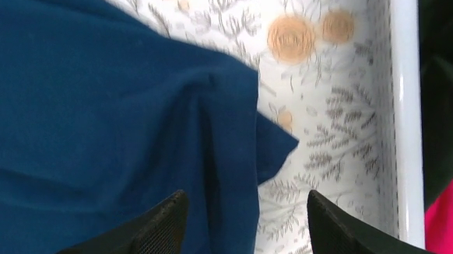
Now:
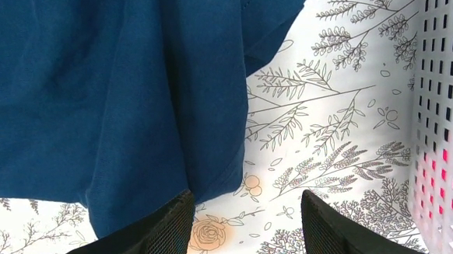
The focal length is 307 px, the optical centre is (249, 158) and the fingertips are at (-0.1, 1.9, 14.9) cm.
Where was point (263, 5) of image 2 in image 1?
[270, 148]
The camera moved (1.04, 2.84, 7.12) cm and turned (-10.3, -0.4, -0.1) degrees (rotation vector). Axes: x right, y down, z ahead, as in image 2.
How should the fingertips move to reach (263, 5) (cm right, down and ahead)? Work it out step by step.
In image 1: (270, 148)
Lens distortion: small
Corrected for the turn = (270, 148) rotated by (10.3, 0.4, 0.1) degrees = (273, 92)
Disparity in y = 92 - 5 = 87 px
Pixels from centre = 92 - 158 = -66 px
Depth = (focal length * move down - pixels from centre * move ahead) / disparity = (307 * 2.84 - (-66) * 7.12) / 87 = (871.88 - (-469.92)) / 87 = 1341.8 / 87 = 15.4 cm
Right of the camera = (x - centre x) * depth / focal length = (263 - 249) * 15.4 / 307 = 0.7 cm
Down from the camera = (y - centre y) * depth / focal length = (5 - 158) * 15.4 / 307 = -7.7 cm
From the fingertips = (right, down, depth) - fingertips = (0.7, -7.7, 15.4) - (-0.1, 1.9, 14.9) = (0.8, -9.6, 0.5) cm
Between the fingers? no
